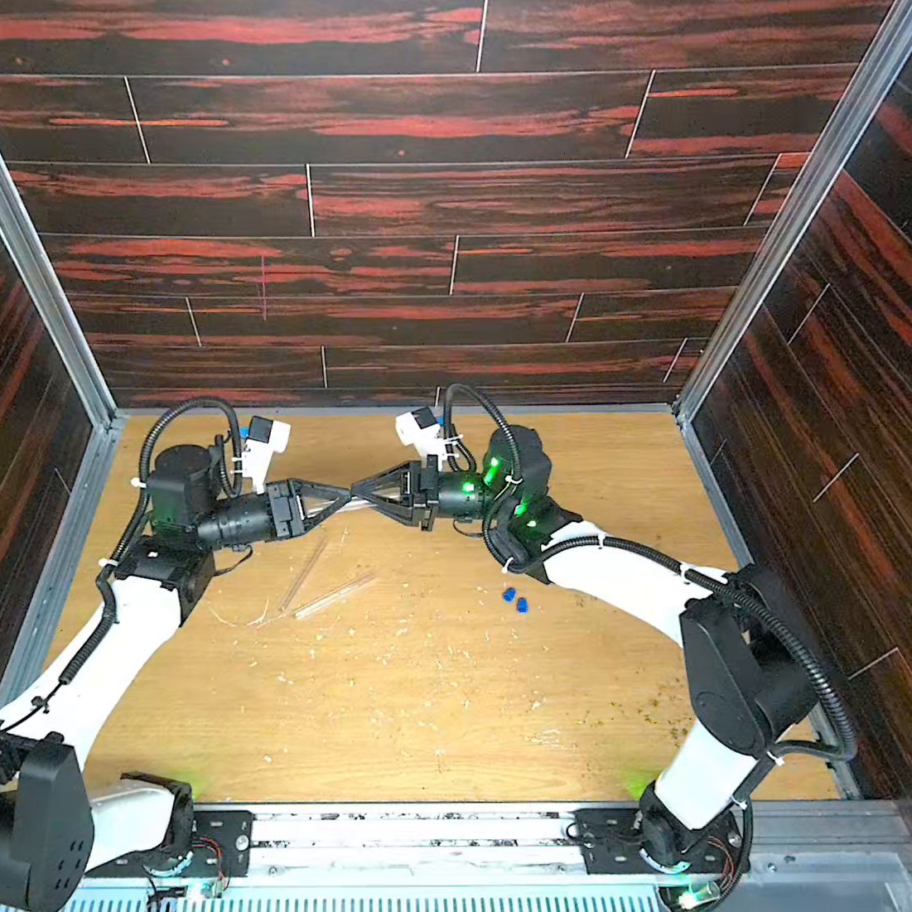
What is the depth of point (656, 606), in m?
0.53
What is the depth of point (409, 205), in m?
0.90
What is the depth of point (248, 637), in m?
0.93
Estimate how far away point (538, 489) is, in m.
0.66
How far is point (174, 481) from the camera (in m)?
0.59
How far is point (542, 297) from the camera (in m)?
1.03
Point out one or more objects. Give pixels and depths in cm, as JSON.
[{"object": "clear test tube", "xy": [319, 552], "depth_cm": 101.0}, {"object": "clear test tube", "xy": [366, 582], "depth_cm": 97.8}]
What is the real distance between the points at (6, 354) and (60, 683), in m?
0.66
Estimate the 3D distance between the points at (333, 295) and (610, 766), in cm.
81.7
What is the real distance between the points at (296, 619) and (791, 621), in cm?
64.5
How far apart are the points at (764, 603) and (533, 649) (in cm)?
45.9
